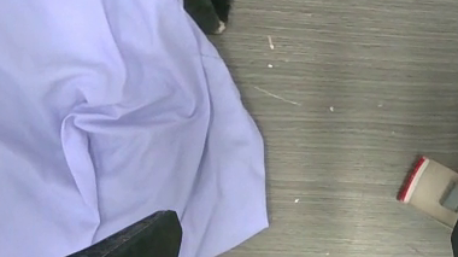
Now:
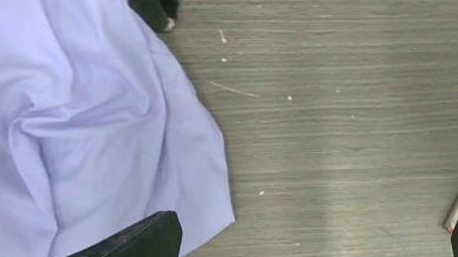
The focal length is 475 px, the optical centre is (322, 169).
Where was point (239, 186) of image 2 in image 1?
[275, 192]
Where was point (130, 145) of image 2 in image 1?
[174, 145]
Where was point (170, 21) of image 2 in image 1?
[221, 24]
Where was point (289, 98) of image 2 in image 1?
[331, 109]
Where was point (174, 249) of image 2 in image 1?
on the gripper
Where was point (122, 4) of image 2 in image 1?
[178, 7]
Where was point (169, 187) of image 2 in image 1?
[208, 189]
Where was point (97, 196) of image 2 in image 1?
[139, 193]
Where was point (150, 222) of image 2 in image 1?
on the gripper
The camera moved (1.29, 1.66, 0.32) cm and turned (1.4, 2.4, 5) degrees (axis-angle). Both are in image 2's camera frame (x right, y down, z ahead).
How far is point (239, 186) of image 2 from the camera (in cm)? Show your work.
Same point in image 1: (275, 192)
Lens distortion: small
Without the rotation = (275, 192) rotated by (-1.4, -2.4, -5) degrees = (257, 209)
Shift in y = 209 - 186 = 23 px
Pixels from centre = 209 - 169 = 40 px
Depth = (focal length × move down - pixels from centre × move ahead) / shift = (475 × 1.66 - 40 × 0.32) / 23 = (788.5 - 12.8) / 23 = 775.7 / 23 = 33.7 cm
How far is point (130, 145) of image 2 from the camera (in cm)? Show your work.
Same point in image 1: (174, 145)
Lens distortion: small
Without the rotation = (174, 145) rotated by (-1.4, -2.4, -5) degrees = (151, 170)
Shift in y = 170 - 145 = 25 px
Pixels from centre = 170 - 169 = 1 px
Depth = (focal length × move down - pixels from centre × move ahead) / shift = (475 × 1.66 - 1 × 0.32) / 25 = (788.5 - 0.32) / 25 = 788.18 / 25 = 31.5 cm
